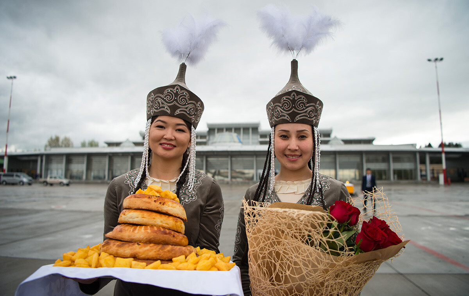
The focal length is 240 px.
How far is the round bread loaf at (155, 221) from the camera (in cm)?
108.5
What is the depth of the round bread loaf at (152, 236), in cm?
105.5
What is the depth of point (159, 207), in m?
1.113
